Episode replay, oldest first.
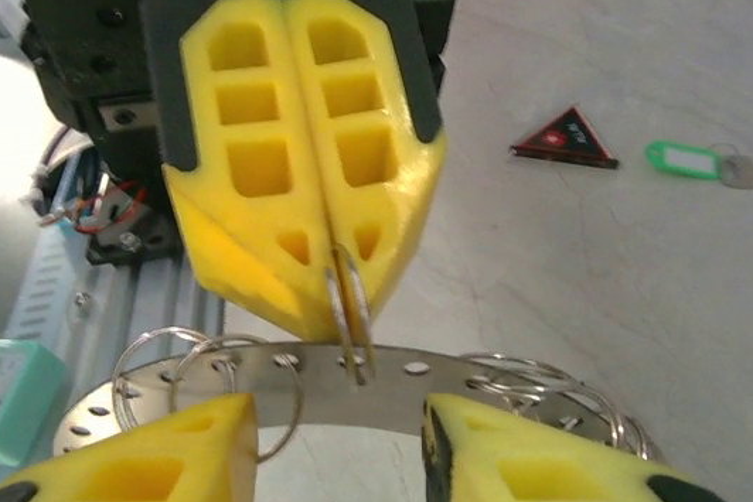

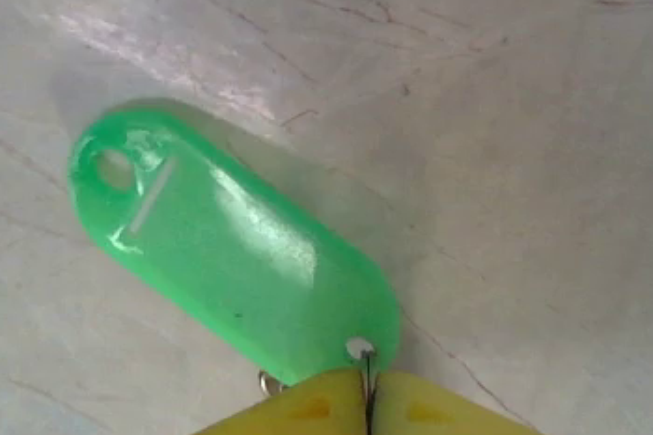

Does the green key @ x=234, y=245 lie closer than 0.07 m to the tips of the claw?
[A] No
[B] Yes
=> B
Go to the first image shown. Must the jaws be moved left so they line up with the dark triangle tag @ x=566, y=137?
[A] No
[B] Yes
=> A
